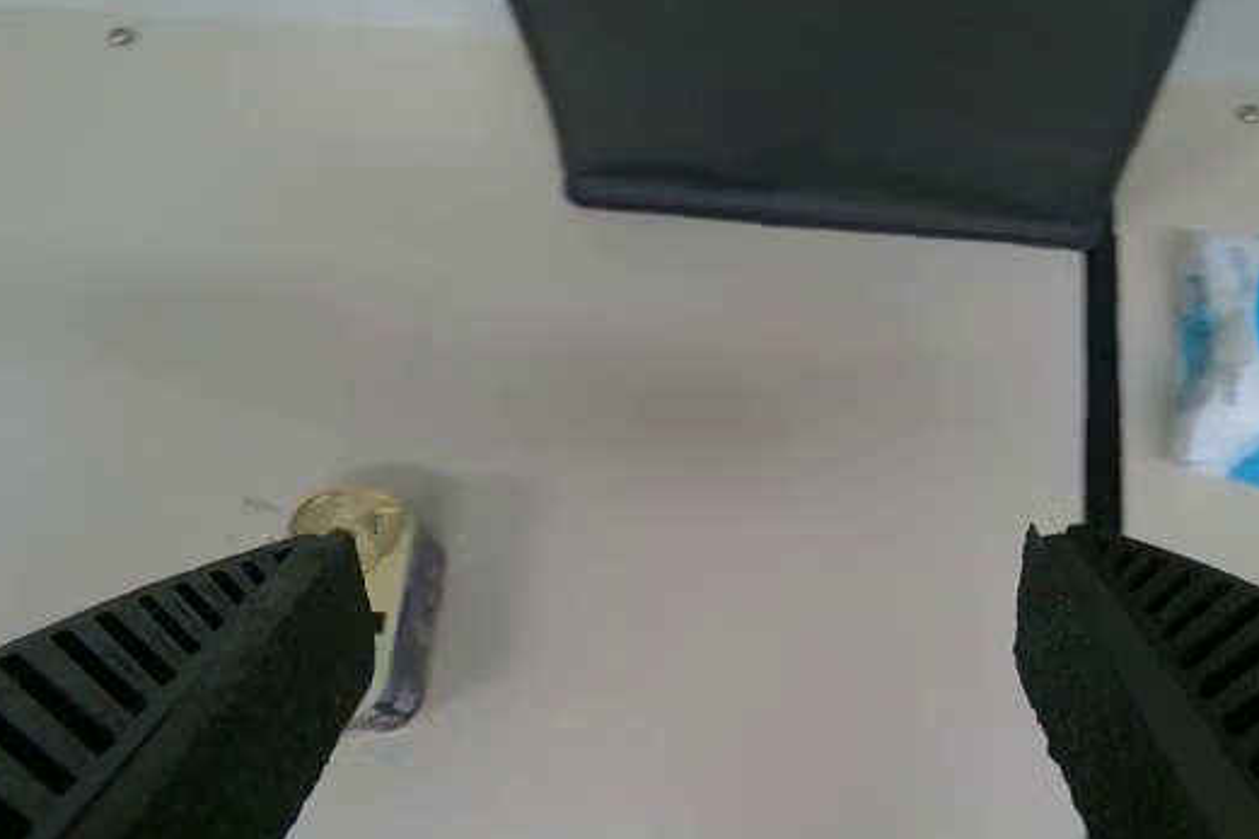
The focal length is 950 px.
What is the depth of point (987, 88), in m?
0.44
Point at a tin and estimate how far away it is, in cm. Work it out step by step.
Pixel: (407, 617)
Edge pixels: (348, 487), (417, 708)
Span in pixels = √((417 − 348)² + (708 − 487)²) = 232 px
True span ≈ 10.4 cm
Distance from the camera = focal length × true span ÷ span in pixels = 950 × 10.4 ÷ 232 = 42.6 cm
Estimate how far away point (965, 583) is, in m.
0.45
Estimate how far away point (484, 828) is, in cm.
40.9
